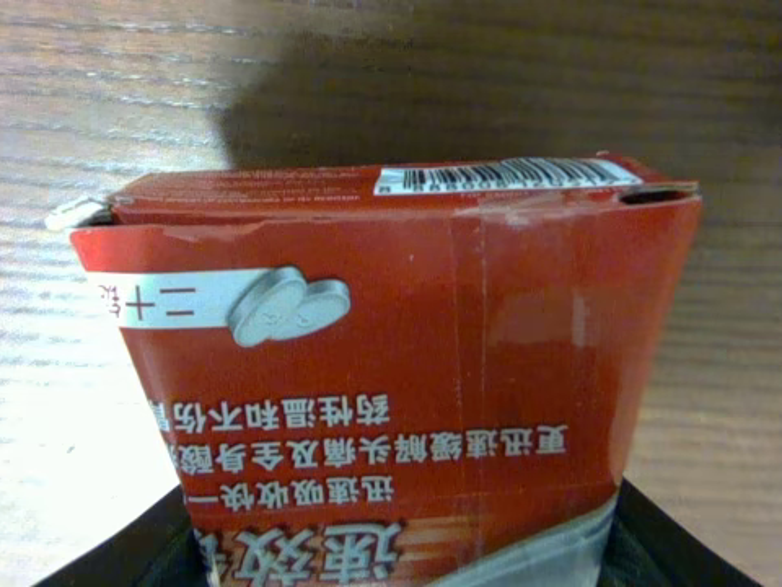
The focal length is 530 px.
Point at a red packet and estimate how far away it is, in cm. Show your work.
Position in the image: (386, 318)
Opposite edges: (146, 389), (649, 366)
Span in the image = √((649 - 146)² + (389 - 366)²) = 504 px
Actual span ≈ 6.1 cm
Distance from the camera = focal length × actual span / span in the image = 530 × 6.1 / 504 = 6.4 cm
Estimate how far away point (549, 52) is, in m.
0.088
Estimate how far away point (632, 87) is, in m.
0.091
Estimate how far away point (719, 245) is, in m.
0.101
